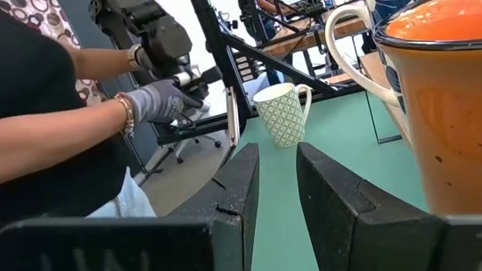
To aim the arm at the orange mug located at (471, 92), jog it 0.04 metres right and 0.04 metres up.
